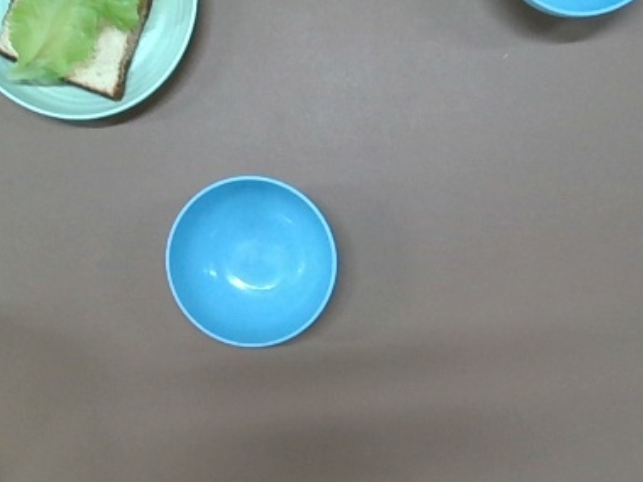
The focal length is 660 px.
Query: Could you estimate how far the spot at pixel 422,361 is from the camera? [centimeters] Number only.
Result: 56.2
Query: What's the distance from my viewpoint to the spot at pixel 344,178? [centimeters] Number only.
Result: 55.5
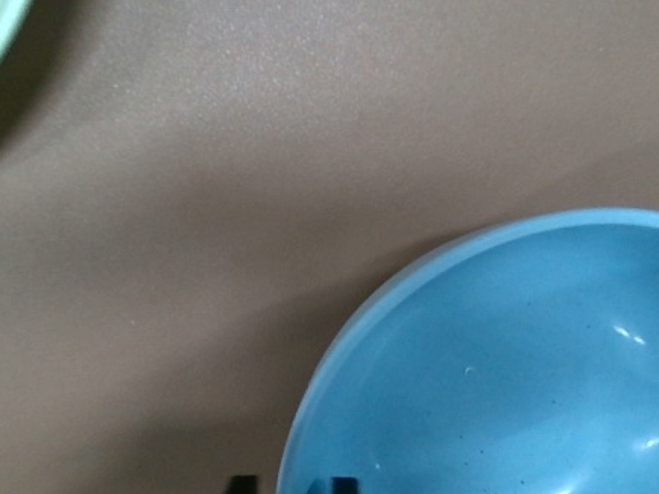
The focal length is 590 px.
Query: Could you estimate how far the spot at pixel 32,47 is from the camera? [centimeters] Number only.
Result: 14.8
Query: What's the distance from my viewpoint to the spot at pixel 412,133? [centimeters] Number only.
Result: 15.9
